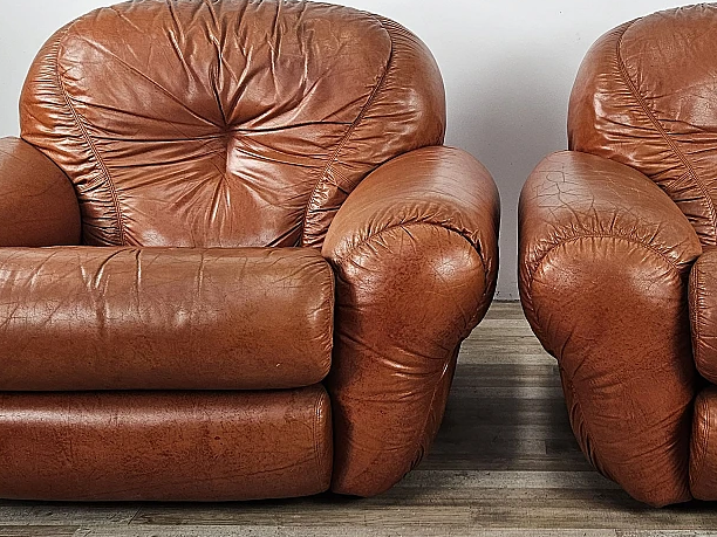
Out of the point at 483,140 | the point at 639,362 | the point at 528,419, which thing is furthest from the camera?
the point at 483,140

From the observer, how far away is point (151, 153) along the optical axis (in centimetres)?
242

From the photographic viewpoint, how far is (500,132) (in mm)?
3071

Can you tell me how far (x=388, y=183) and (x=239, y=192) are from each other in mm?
489

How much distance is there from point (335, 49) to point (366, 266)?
82 cm

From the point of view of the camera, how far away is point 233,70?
7.88ft

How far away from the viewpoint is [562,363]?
5.93 feet

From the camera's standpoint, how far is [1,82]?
128 inches

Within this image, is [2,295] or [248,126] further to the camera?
[248,126]

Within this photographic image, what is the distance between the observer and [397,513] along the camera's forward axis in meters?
1.93

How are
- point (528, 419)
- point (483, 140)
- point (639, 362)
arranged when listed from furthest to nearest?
point (483, 140) > point (528, 419) > point (639, 362)

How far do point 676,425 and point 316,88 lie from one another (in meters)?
1.16

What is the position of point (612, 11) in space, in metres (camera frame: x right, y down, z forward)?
(0.77, -0.79, 2.92)

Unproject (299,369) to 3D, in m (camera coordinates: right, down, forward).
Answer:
(-0.10, 0.17, 1.75)

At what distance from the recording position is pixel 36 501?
205 centimetres

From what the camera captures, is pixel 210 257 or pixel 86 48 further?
pixel 86 48

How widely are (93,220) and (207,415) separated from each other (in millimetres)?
802

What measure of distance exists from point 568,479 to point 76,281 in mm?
1021

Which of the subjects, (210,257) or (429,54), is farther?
(429,54)

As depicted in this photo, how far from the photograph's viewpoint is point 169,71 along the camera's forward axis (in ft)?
7.90

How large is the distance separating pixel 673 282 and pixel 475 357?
112 cm

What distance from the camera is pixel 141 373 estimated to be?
5.84 ft

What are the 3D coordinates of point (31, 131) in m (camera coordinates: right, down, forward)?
(-0.77, -0.33, 2.49)
